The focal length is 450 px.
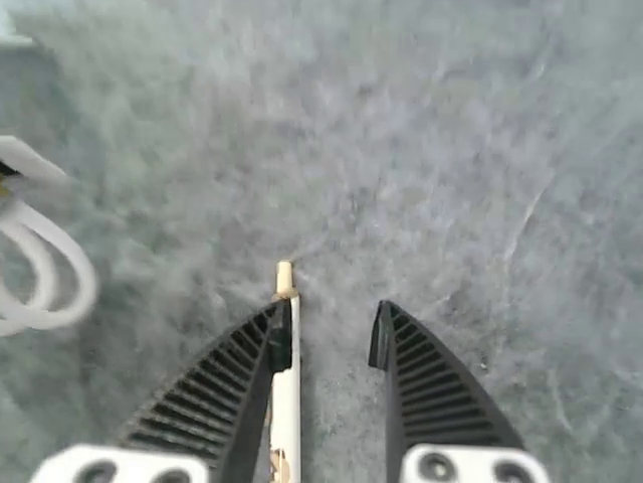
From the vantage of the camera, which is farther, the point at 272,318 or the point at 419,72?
the point at 419,72

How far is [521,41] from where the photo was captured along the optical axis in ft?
0.697

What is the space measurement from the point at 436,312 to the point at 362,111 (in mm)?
94

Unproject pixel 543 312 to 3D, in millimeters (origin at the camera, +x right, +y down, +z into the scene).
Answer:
(81, 27, 175)

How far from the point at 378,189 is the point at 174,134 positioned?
9.6 centimetres

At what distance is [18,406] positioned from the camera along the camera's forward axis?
17.3cm

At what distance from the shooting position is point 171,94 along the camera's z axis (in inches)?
8.34

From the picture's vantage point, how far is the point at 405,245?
0.185m

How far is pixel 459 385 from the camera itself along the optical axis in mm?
99

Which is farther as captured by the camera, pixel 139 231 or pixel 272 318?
pixel 139 231

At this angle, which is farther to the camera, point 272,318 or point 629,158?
point 629,158

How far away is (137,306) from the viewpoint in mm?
182

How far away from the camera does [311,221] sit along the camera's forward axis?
0.189 meters

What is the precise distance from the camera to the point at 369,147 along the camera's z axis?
0.199 m

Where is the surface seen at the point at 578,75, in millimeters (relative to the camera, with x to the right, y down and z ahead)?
(112, -75, 206)

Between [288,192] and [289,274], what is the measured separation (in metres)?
0.037

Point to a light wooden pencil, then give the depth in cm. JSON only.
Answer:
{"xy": [286, 391], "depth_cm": 16.2}

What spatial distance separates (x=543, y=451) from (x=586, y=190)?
104mm
